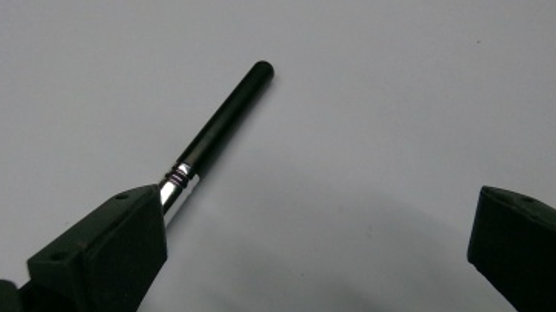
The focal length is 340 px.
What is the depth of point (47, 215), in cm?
13.4
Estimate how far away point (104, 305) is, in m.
0.064
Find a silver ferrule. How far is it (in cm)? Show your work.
Pixel: (179, 181)
Edge pixels: (159, 182), (184, 201)
Apparent size = sqrt((184 - 159)**2 + (201 - 182)**2) = 31 px
Real size ~ 1.2 cm
Distance from the camera = focal length * real size / apparent size = 340 * 1.2 / 31 = 13.2 cm
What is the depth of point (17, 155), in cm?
14.8
